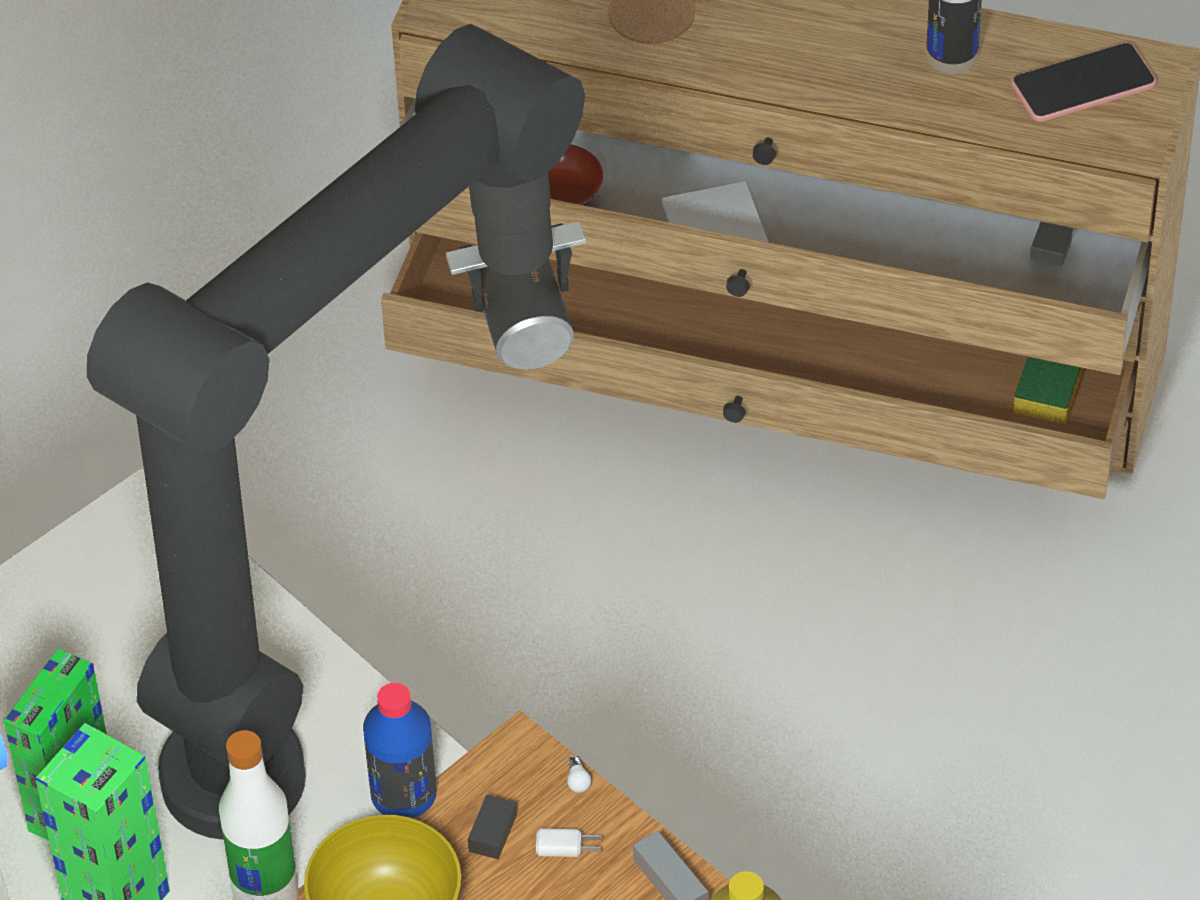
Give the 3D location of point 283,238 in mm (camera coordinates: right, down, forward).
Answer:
(-265, -177, 3521)

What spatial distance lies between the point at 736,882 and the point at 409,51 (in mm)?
1482

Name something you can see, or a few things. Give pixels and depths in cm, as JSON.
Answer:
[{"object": "box", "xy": [102, 821], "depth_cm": 364.9}, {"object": "bottle", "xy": [256, 826], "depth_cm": 369.8}]

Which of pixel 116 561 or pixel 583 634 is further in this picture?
pixel 583 634

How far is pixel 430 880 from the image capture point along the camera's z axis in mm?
3812

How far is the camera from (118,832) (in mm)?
3685

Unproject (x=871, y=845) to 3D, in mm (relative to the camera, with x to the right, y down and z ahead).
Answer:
(304, 443, 4708)

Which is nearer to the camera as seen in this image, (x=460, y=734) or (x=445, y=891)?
(x=445, y=891)

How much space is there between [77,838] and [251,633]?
235 millimetres

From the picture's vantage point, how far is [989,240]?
15.938 ft

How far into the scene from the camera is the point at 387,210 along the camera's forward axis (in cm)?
356.9

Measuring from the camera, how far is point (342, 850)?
3.811 metres

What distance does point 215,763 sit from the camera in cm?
381.7

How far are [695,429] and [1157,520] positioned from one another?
1.861 feet

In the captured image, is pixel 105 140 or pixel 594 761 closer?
pixel 594 761

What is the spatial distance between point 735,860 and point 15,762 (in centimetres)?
114.9

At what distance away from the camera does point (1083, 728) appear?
15.762ft

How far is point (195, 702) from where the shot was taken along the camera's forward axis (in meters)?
3.753
